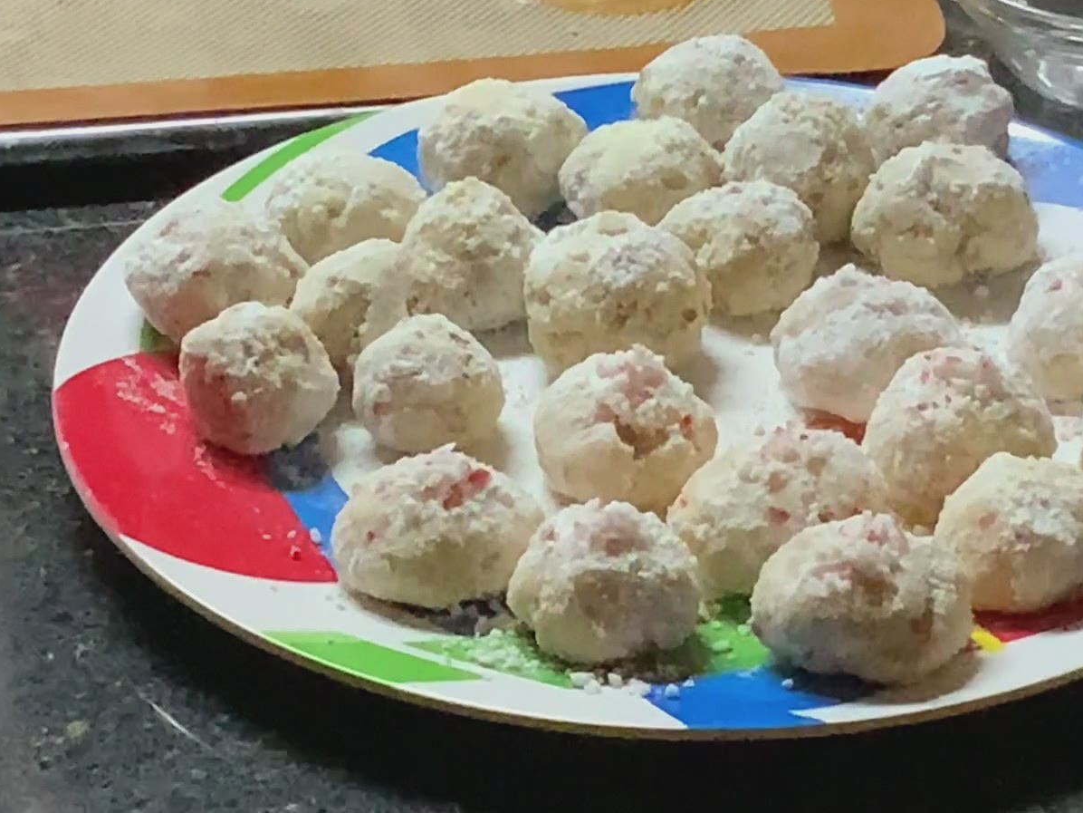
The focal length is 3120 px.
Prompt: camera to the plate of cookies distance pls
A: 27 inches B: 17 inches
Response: A

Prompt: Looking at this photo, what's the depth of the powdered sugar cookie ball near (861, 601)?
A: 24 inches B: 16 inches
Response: A

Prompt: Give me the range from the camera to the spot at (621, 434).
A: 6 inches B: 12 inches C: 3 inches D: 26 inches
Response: D

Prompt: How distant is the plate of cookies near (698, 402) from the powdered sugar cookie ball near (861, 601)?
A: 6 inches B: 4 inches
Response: B

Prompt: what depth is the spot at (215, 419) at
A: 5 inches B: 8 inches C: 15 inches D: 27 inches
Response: D

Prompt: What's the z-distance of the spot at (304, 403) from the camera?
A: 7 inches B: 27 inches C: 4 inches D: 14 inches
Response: B

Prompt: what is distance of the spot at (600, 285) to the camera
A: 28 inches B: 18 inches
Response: A

